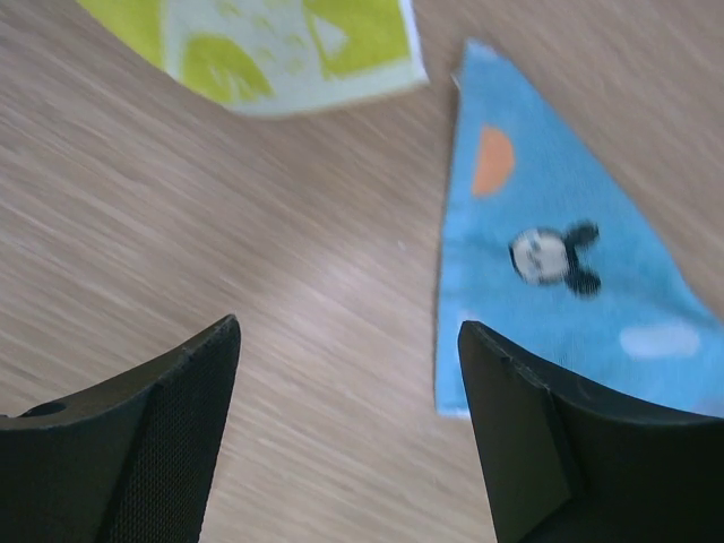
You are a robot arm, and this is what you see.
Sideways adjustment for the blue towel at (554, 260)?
Right by 13.3 cm.
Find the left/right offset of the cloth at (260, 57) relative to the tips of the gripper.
Left by 5.2 cm.
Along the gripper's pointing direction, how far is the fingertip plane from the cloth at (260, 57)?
About 16.8 cm.
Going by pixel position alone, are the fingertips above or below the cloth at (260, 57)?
Below.
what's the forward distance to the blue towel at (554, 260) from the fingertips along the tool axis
About 11.4 cm.
